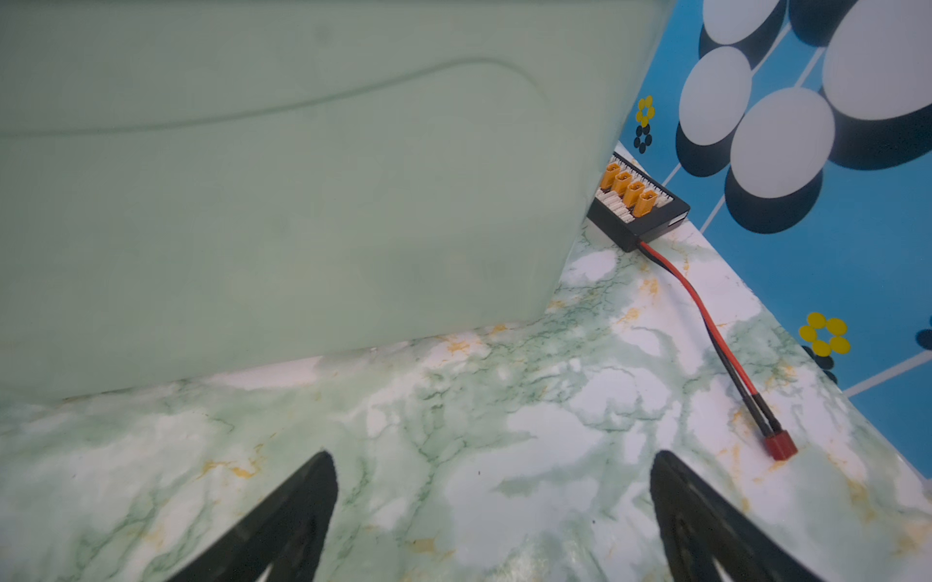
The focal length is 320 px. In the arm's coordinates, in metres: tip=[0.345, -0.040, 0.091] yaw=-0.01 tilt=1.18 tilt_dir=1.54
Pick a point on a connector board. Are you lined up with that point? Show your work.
Connector board: pixel (638, 207)
Where the gripper would land if it went straight down: (477, 515)
Offset right in the image ≈ 0.129 m
Offset up in the image ≈ 0.203 m
Image right, in the arm's axes = (cos(yaw), sin(yaw)) = (cos(-0.01), sin(-0.01)) = (1.000, -0.010)
Image up, in the arm's axes = (-sin(yaw), cos(yaw)) = (0.010, 1.000)
Move = offset right * image right + offset up * image up = 0.129 * (1.000, -0.010) + 0.203 * (0.010, 1.000) = (0.131, 0.202) m
New position = tip + move = (0.345, -0.040) + (0.131, 0.202) = (0.476, 0.162) m
Distance to move = sqrt(0.131^2 + 0.202^2) = 0.241 m
Lined up (within 0.02 m)? 0.241 >= 0.02, so no
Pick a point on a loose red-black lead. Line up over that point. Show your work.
Loose red-black lead: pixel (707, 313)
Where the gripper would land if it went straight down: (477, 515)
Offset right in the image ≈ 0.145 m
Offset up in the image ≈ 0.102 m
Image right, in the arm's axes = (cos(yaw), sin(yaw)) = (cos(-0.01), sin(-0.01)) = (1.000, -0.010)
Image up, in the arm's axes = (-sin(yaw), cos(yaw)) = (0.010, 1.000)
Move = offset right * image right + offset up * image up = 0.145 * (1.000, -0.010) + 0.102 * (0.010, 1.000) = (0.146, 0.101) m
New position = tip + move = (0.345, -0.040) + (0.146, 0.101) = (0.491, 0.061) m
Distance to move = sqrt(0.146^2 + 0.101^2) = 0.178 m
Lined up already (within 0.02 m)? 0.178 >= 0.02, so no
